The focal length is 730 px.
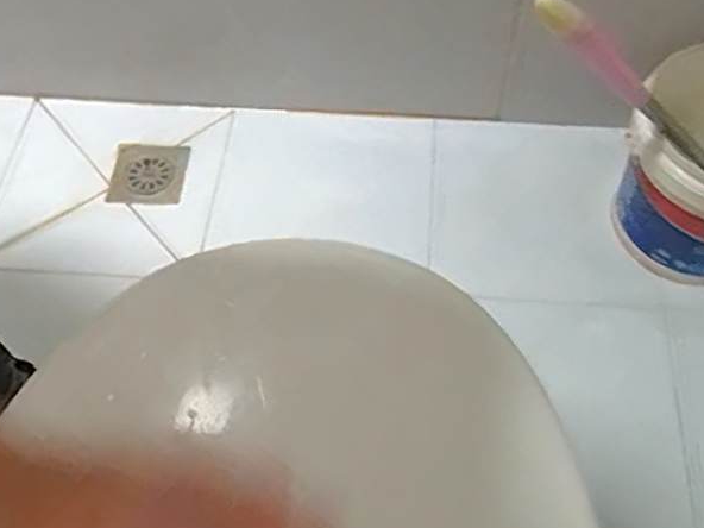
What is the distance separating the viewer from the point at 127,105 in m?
1.166

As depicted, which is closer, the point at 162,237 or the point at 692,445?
the point at 692,445

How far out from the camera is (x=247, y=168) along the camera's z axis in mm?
1092

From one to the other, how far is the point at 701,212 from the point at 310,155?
546 mm

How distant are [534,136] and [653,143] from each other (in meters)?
0.288

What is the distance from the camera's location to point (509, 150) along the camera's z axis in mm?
1054

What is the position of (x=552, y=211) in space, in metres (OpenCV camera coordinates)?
(0.270, -0.071, 0.971)

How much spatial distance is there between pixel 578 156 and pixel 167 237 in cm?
59.7

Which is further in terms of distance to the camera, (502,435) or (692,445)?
(692,445)

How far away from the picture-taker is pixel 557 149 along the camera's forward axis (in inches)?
41.47

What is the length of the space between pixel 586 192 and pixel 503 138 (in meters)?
0.156

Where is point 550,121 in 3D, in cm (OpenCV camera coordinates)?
(31.0, -22.2, 112.5)

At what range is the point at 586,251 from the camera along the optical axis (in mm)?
940

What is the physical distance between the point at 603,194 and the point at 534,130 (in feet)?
0.523

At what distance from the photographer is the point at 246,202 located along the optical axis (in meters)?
1.063

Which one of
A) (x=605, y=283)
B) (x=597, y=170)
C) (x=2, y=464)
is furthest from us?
(x=597, y=170)

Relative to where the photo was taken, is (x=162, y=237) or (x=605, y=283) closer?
(x=605, y=283)

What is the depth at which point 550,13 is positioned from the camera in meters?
0.586

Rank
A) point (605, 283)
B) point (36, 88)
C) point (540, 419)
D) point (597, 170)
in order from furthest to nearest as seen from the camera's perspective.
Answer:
point (36, 88) → point (597, 170) → point (605, 283) → point (540, 419)

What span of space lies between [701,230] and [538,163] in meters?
0.276

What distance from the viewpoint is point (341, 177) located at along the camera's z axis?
106.4 cm

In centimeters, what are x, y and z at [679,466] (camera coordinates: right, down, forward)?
(37.3, 23.1, 81.1)

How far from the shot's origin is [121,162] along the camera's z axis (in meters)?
1.108
